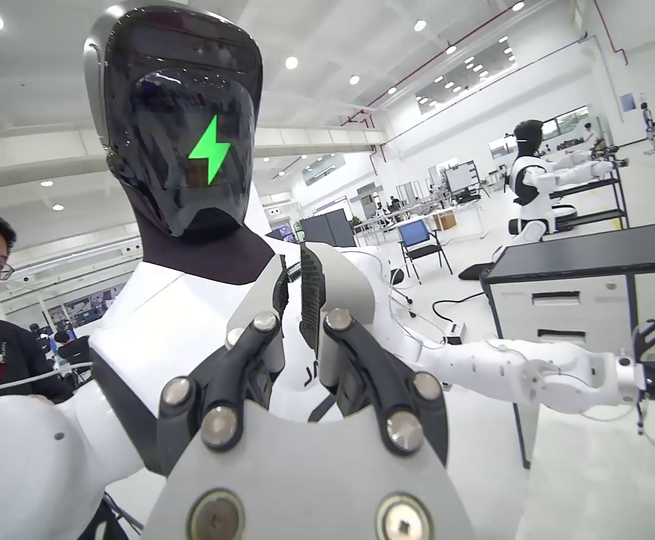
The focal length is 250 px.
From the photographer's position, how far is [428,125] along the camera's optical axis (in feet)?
19.388

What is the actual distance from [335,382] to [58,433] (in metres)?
0.239

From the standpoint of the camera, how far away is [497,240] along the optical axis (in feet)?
11.611

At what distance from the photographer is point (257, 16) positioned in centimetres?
302.7

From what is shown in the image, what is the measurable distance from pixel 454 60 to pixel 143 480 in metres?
8.134

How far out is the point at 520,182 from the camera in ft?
5.126

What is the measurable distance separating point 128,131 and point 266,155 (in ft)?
18.486

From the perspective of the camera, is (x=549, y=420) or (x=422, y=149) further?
(x=422, y=149)

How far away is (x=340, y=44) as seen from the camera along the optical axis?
3.931m

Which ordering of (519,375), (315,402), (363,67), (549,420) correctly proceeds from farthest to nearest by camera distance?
(363,67), (549,420), (519,375), (315,402)

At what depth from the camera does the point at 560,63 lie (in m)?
4.000

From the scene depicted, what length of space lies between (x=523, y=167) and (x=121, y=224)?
6.104 meters

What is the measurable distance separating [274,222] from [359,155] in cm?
284.5

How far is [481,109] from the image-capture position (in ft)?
16.943

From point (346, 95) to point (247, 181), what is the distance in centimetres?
631.8

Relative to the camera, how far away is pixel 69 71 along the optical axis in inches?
105.44

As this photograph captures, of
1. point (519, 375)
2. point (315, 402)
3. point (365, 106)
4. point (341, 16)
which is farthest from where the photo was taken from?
point (365, 106)

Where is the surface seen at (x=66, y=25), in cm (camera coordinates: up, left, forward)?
(244.7, 252.2, 217.7)

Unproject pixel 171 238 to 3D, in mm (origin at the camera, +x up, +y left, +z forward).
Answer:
(29, 168, 289)

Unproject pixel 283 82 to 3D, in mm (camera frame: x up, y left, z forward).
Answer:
(3348, 554, 4420)

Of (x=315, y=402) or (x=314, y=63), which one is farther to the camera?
(x=314, y=63)

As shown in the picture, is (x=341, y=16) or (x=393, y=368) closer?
(x=393, y=368)

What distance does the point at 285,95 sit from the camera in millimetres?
4722
